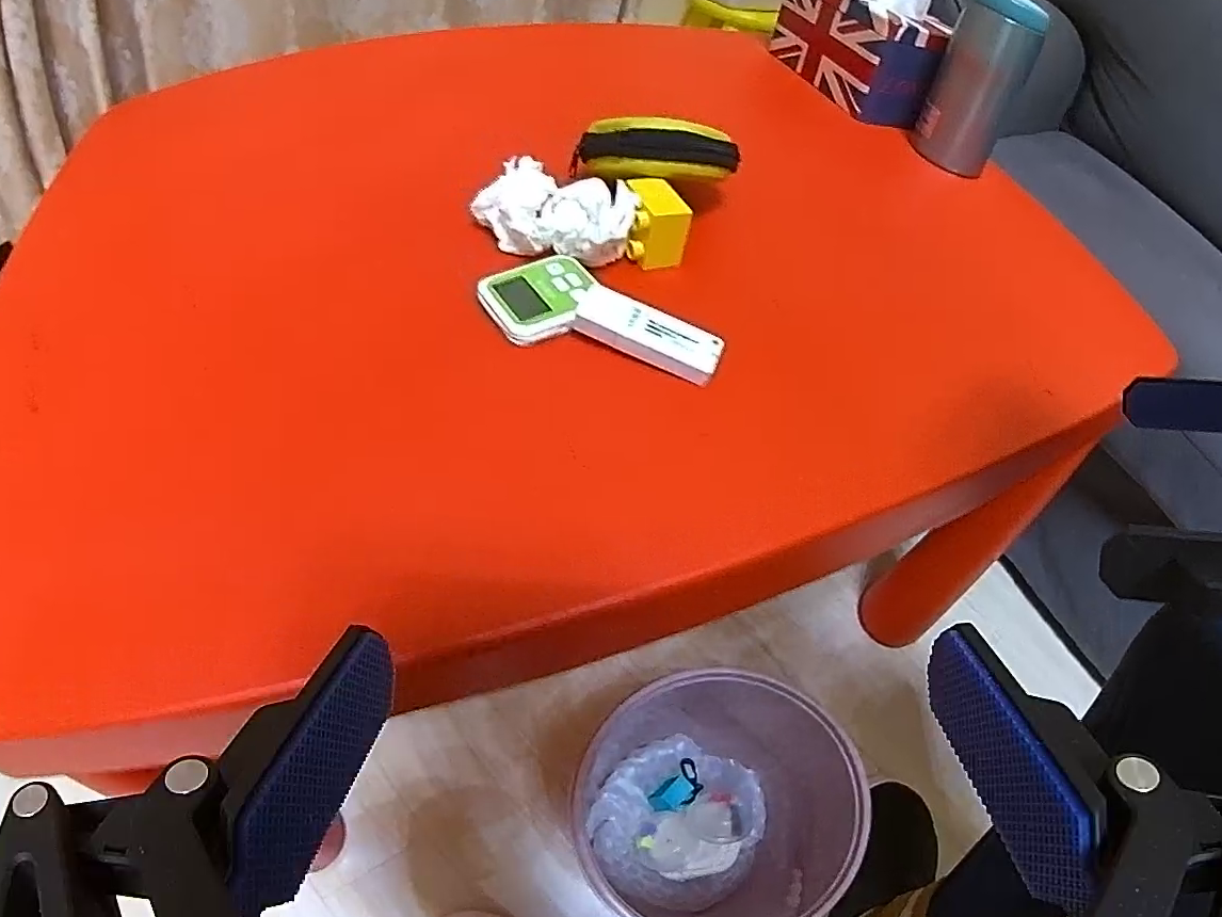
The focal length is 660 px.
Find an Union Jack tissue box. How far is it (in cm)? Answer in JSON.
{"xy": [869, 57], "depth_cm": 43.6}
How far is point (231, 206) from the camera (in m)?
0.278
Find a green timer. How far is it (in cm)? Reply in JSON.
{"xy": [532, 302], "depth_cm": 25.7}
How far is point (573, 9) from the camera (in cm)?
121.1
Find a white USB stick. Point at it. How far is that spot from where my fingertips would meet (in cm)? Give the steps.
Where the fingertips would meet: pixel (660, 626), depth ≈ 13.1 cm
White USB stick: pixel (609, 317), depth ≈ 24.8 cm
Forward = object depth - fingertip depth = 24.8 - 13.1 = 11.7 cm
Right of the fingertips ≈ -2.0 cm
Down from the fingertips ≈ -8.8 cm
Total distance = √(forward² + right² + down²) = √(11.7² + (-2.0)² + (-8.8)²) = 14.8 cm
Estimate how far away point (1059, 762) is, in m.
0.067
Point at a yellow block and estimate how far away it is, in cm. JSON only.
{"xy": [662, 215], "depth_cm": 27.2}
